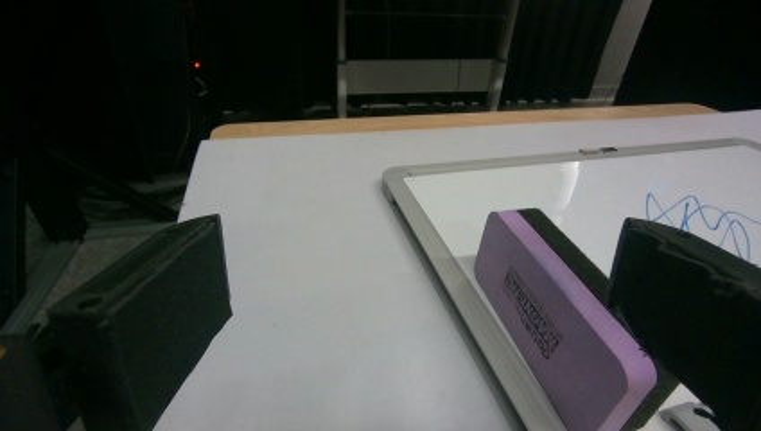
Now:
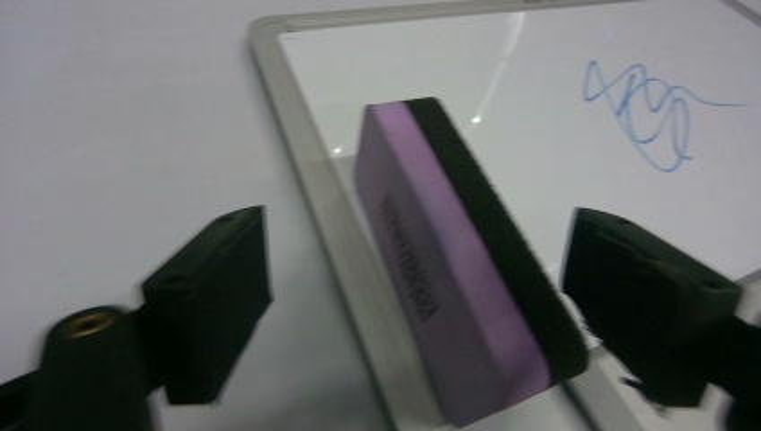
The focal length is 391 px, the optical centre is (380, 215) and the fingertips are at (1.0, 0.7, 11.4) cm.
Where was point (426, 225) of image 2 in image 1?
[547, 279]
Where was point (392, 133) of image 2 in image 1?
[513, 227]
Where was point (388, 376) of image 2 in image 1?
[524, 406]
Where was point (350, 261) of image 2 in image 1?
[480, 325]
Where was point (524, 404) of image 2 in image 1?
out of view
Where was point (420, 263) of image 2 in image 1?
[541, 311]
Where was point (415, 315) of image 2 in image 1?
[539, 356]
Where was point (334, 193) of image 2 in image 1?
[461, 279]
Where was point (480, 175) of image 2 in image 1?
[579, 252]
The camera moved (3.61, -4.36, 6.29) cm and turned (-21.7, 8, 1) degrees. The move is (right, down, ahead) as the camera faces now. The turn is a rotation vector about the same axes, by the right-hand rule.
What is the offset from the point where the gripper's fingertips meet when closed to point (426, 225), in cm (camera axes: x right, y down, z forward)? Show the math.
In image 1: (547, 279)
Lens distortion: small
With the camera's turn undone = (547, 279) rotated by (21.7, -8, -1) degrees = (486, 127)
Parallax in y = 127 - 225 = -98 px
Pixels from centre = 127 - 215 = -88 px
Depth = (focal length * move down - pixels from centre * move ahead) / parallax = (391 * (-4.36) - (-88) * 6.29) / (-98) = (-1704.76 - (-553.52)) / (-98) = -1151.24 / (-98) = 11.7 cm
Right of the camera = (x - centre x) * depth / focal length = (426 - 380) * 11.7 / 391 = 1.4 cm
Down from the camera = (y - centre y) * depth / focal length = (225 - 215) * 11.7 / 391 = 0.3 cm
From the fingertips = (right, down, depth) - fingertips = (1.4, 0.3, 11.7) - (1.0, 0.7, 11.4) = (0.4, -0.4, 0.3) cm
Is that point where the fingertips would close? yes
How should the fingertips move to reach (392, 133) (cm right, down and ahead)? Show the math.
In image 1: (513, 227)
Lens distortion: small
With the camera's turn undone = (513, 227) rotated by (21.7, -8, -1) degrees = (459, 73)
Parallax in x = 459 - 392 = 67 px
Pixels from centre = 459 - 380 = 79 px
Depth = (focal length * move right - pixels from centre * move ahead) / parallax = (391 * 3.61 - 79 * 6.29) / 67 = (1411.51 - 496.91) / 67 = 914.6 / 67 = 13.7 cm
Right of the camera = (x - centre x) * depth / focal length = (392 - 380) * 13.7 / 391 = 0.4 cm
Down from the camera = (y - centre y) * depth / focal length = (133 - 215) * 13.7 / 391 = -2.9 cm
From the fingertips = (right, down, depth) - fingertips = (0.4, -2.9, 13.7) - (1.0, 0.7, 11.4) = (-0.6, -3.6, 2.3) cm
Is that point where the fingertips would close? no
